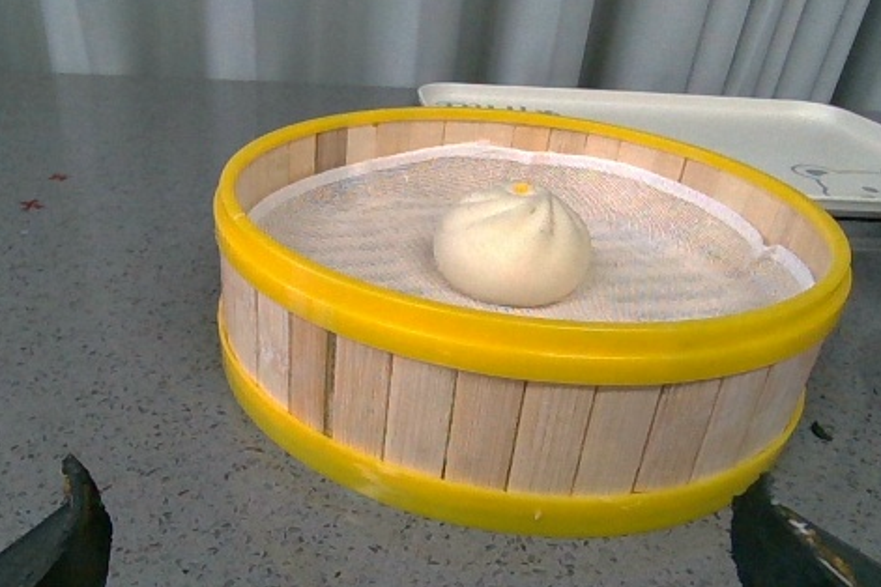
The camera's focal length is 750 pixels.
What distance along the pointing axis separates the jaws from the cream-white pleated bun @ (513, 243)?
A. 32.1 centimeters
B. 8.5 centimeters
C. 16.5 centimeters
C
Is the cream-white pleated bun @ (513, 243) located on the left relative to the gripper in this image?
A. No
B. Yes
A
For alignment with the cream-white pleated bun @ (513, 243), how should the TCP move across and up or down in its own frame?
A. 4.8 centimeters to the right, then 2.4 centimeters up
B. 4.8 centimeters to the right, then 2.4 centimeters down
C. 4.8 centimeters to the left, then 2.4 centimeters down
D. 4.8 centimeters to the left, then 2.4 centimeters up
B
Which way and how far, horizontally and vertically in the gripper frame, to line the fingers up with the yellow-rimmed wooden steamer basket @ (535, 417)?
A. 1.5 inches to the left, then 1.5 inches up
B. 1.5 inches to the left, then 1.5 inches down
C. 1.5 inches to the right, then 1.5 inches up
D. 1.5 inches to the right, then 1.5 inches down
D
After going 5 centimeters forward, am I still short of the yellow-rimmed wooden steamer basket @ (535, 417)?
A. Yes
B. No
A
